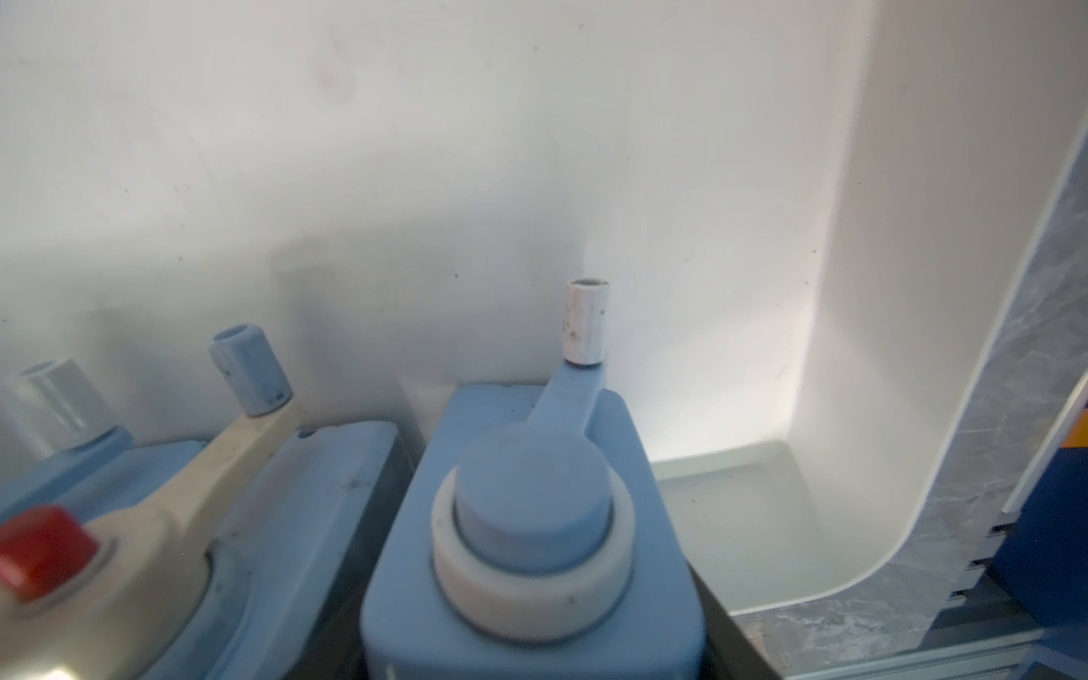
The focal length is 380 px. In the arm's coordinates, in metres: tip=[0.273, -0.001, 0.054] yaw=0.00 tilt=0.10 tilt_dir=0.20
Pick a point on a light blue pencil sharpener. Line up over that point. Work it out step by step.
Light blue pencil sharpener: pixel (530, 579)
Where the gripper would land: (524, 430)
Offset right in the picture ≈ -0.004 m
Offset up in the picture ≈ 0.032 m, after correcting for the viewing angle (in raw pixels, the point is below the landing spot)
Picture right, in the arm's axes = (cos(yaw), sin(yaw)) = (cos(0.00), sin(0.00)) = (1.000, 0.000)
Picture up, in the arm's axes = (-sin(yaw), cos(yaw)) = (0.000, 1.000)
Move = offset right * picture right + offset up * picture up = -0.004 * (1.000, 0.000) + 0.032 * (0.000, 1.000) = (-0.004, 0.032) m
Target = tip + move = (0.273, -0.001) + (-0.004, 0.032) = (0.269, 0.031) m
Length of the move = sqrt((-0.004)^2 + 0.032^2) = 0.032 m
Lined up before the move (within 0.02 m)? 0.032 >= 0.02, so no
